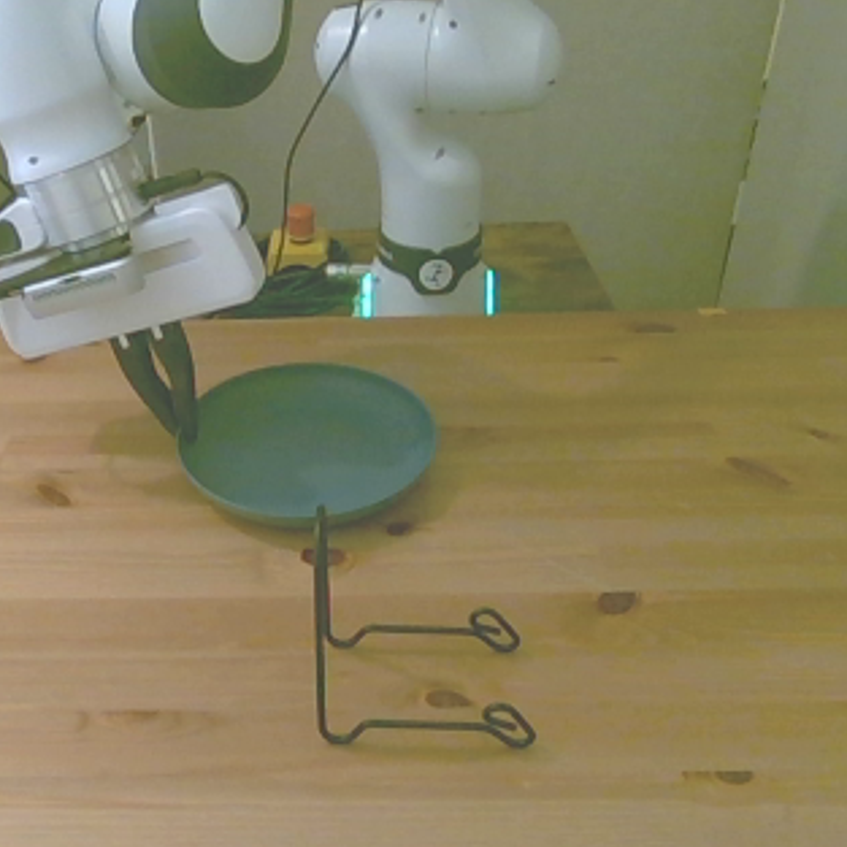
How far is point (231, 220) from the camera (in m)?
0.72
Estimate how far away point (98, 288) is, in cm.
74.9
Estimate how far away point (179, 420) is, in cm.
79.5
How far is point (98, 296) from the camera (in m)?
0.75
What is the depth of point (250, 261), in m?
0.73
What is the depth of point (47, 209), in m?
0.70
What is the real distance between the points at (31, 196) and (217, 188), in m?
0.12
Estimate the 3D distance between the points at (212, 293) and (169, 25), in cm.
18.1
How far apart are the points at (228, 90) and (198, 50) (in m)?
0.03
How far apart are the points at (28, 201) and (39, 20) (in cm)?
11.6
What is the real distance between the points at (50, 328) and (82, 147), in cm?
14.7
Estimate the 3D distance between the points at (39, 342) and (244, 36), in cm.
27.4
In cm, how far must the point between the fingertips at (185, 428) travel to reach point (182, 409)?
2.5
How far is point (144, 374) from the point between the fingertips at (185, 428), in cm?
5.7
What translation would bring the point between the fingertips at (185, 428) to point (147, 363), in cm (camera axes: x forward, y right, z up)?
-3.1, -2.5, 4.9
